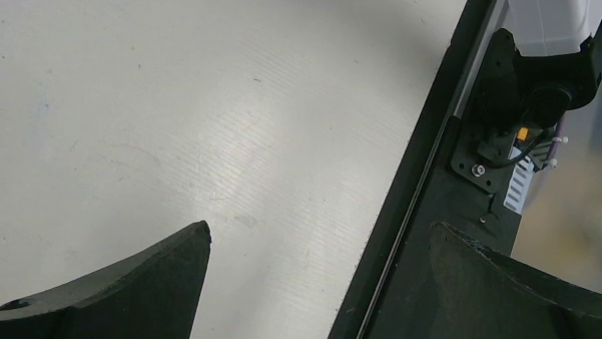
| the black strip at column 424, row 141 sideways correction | Right by 11.2 centimeters. |
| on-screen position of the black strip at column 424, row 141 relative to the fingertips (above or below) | Above. |
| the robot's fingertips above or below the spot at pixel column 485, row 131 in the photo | Below. |
